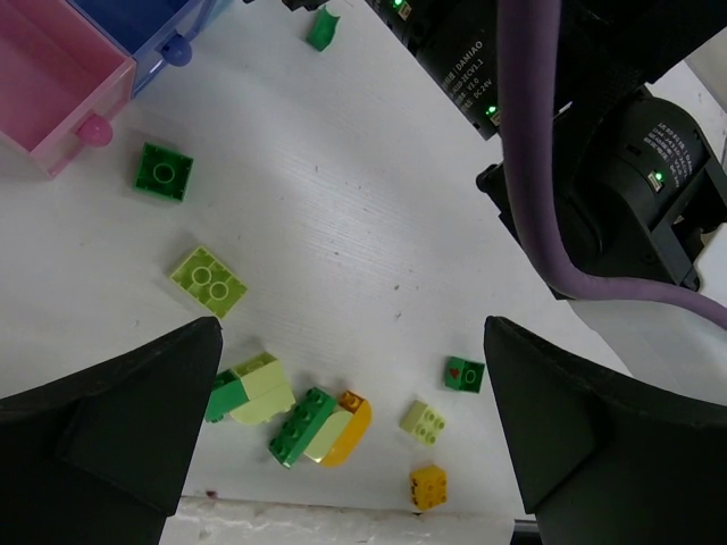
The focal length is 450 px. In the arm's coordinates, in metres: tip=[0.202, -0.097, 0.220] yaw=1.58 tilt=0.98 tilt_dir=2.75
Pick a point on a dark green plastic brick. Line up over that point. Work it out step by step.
Dark green plastic brick: pixel (322, 34)
Spot straight below the gripper: (221, 298)
Gap right in the picture ≈ 0.081 m
Gap up in the picture ≈ 0.210 m
Picture right, in the arm's axes = (cos(yaw), sin(yaw)) = (cos(1.58), sin(1.58)) = (-0.009, 1.000)
Picture up, in the arm's axes = (-sin(yaw), cos(yaw)) = (-1.000, -0.009)
Move = gap right × picture right + gap up × picture up = 0.081 × (-0.009, 1.000) + 0.210 × (-1.000, -0.009) = (-0.211, 0.079) m
New position = tip + move = (0.202, -0.097) + (-0.211, 0.079) = (-0.009, -0.018) m
Distance to move = √((-0.211)² + 0.079²) = 0.225 m
Lined up before the move (within 0.02 m)? 0.225 ≥ 0.02, so no
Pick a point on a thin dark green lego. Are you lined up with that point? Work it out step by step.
Thin dark green lego: pixel (165, 169)
Spot straight below the gripper: (221, 298)
Gap right in the picture ≈ -0.036 m
Gap up in the picture ≈ 0.088 m
Picture right, in the arm's axes = (cos(yaw), sin(yaw)) = (cos(1.58), sin(1.58)) = (-0.009, 1.000)
Picture up, in the arm's axes = (-sin(yaw), cos(yaw)) = (-1.000, -0.009)
Move = gap right × picture right + gap up × picture up = -0.036 × (-0.009, 1.000) + 0.088 × (-1.000, -0.009) = (-0.088, -0.037) m
New position = tip + move = (0.202, -0.097) + (-0.088, -0.037) = (0.114, -0.134) m
Distance to move = √((-0.088)² + (-0.037)²) = 0.095 m
Lined up (within 0.02 m)? 0.095 ≥ 0.02, so no
